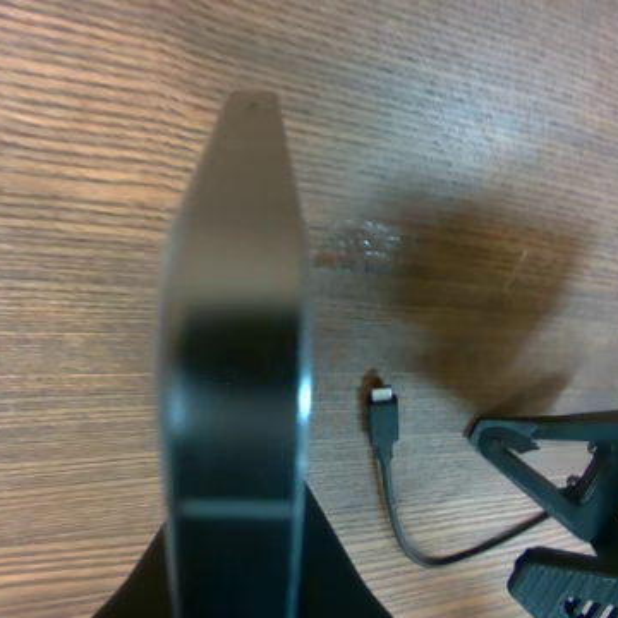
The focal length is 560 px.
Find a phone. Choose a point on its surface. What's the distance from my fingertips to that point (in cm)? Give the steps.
Where the fingertips would meet: at (249, 507), depth ~ 9.5 cm
Phone: at (239, 325), depth ~ 5.0 cm
Ahead = object depth - fingertip depth = 5.0 - 9.5 = -4.5 cm
Right of the fingertips ~ 0.0 cm
Down from the fingertips ~ -3.2 cm
Straight-line distance = sqrt(ahead**2 + right**2 + down**2) = sqrt((-4.5)**2 + 0.0**2 + (-3.2)**2) = 5.5 cm
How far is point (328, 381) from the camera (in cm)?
21.4
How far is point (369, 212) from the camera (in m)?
0.183
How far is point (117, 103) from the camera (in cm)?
14.0
